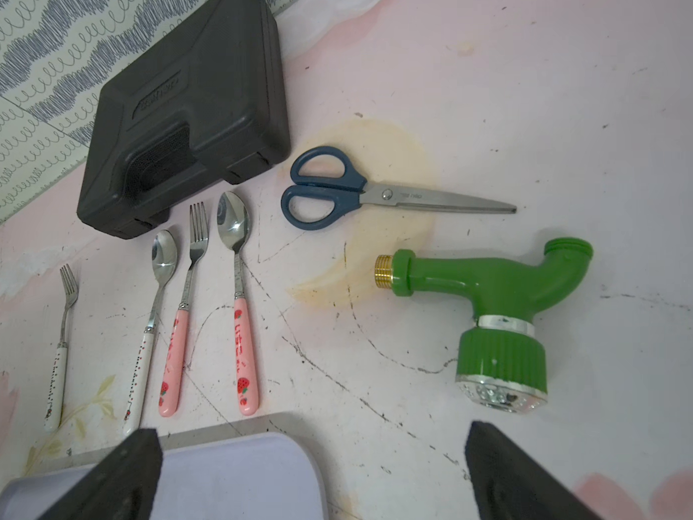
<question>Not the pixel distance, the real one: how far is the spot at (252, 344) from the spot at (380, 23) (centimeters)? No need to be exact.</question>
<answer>around 29 centimeters</answer>
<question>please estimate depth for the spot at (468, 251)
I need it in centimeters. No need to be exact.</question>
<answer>around 22 centimeters</answer>
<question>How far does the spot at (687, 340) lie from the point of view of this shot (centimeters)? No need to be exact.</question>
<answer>around 17 centimeters</answer>
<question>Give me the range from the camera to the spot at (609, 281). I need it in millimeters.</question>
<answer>around 185 millimeters</answer>
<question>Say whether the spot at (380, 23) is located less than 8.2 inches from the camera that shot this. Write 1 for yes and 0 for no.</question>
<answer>0</answer>
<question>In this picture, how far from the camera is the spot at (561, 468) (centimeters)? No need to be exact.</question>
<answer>around 17 centimeters</answer>
